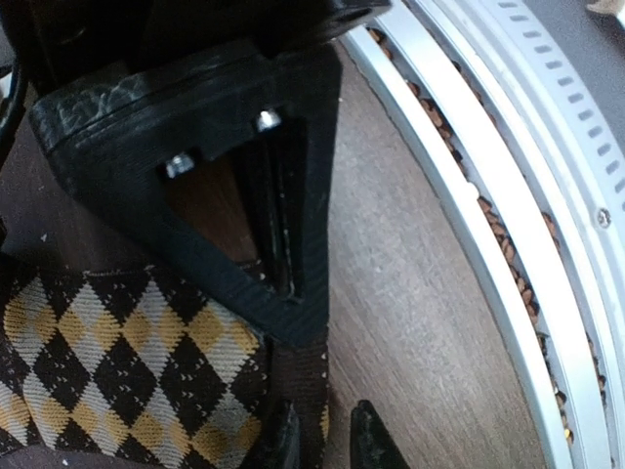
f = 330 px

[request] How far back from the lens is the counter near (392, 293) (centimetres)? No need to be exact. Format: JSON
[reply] {"value_cm": 12}
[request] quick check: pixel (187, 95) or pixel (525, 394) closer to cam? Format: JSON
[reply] {"value": "pixel (187, 95)"}
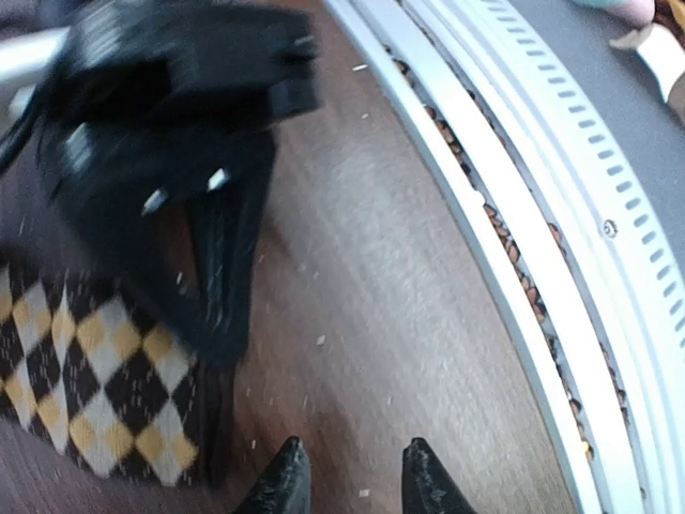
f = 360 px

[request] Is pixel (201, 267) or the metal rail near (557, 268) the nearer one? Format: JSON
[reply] {"value": "pixel (201, 267)"}
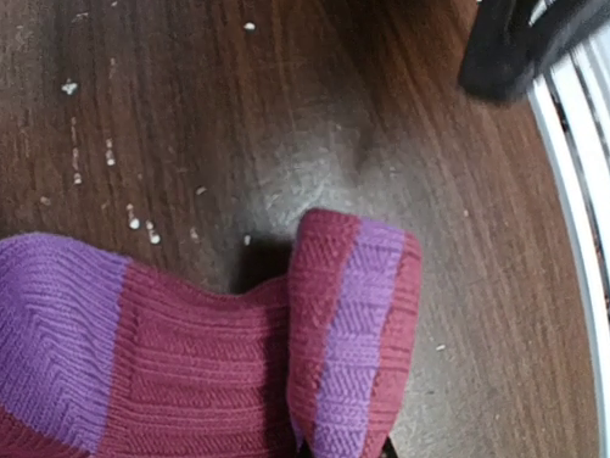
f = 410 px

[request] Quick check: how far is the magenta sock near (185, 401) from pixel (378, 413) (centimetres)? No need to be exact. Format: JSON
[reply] {"value_cm": 4}
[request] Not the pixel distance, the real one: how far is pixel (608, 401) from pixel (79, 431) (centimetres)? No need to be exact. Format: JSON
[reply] {"value_cm": 20}
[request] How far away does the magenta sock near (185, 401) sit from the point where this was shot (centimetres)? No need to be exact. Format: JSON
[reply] {"value_cm": 8}
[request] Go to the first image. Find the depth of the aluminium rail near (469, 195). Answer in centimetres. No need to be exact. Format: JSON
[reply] {"value_cm": 12}
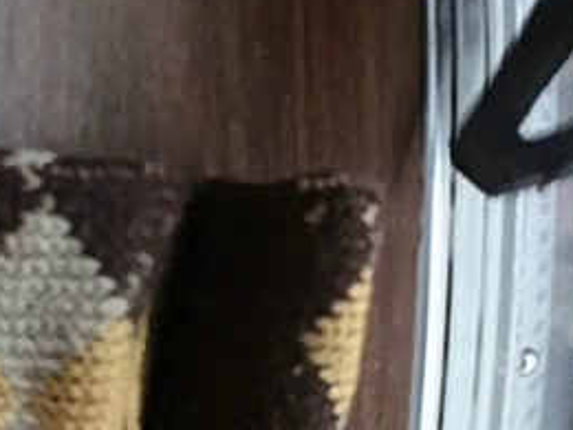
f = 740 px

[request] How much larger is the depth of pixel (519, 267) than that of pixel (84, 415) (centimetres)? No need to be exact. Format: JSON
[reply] {"value_cm": 17}
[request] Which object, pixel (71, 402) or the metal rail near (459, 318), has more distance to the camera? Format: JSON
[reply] {"value": "metal rail near (459, 318)"}
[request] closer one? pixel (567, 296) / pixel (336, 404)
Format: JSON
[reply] {"value": "pixel (336, 404)"}
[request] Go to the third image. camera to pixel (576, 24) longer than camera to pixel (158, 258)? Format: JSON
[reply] {"value": false}
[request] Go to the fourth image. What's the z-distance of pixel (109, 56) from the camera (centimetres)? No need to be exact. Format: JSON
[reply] {"value_cm": 8}
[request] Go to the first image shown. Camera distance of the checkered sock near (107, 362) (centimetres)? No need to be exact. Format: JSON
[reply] {"value_cm": 10}
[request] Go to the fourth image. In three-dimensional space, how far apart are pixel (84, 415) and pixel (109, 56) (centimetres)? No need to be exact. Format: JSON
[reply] {"value_cm": 4}
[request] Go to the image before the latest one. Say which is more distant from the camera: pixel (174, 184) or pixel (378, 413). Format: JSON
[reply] {"value": "pixel (174, 184)"}
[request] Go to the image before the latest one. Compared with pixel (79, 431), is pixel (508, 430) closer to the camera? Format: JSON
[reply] {"value": false}
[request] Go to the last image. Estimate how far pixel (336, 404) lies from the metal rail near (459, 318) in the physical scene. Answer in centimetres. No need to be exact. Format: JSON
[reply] {"value_cm": 12}
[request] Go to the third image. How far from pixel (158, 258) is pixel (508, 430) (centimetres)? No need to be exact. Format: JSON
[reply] {"value_cm": 12}
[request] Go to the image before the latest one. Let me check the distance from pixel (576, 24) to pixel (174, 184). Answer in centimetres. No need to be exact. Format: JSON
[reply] {"value_cm": 10}
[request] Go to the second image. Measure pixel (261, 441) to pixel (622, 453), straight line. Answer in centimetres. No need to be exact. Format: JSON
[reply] {"value_cm": 18}
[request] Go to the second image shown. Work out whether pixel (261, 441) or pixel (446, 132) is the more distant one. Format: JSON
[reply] {"value": "pixel (446, 132)"}
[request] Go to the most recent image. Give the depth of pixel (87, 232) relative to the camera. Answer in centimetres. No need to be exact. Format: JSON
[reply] {"value_cm": 6}
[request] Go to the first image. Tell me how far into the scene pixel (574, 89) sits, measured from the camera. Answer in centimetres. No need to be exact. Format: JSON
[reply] {"value_cm": 13}
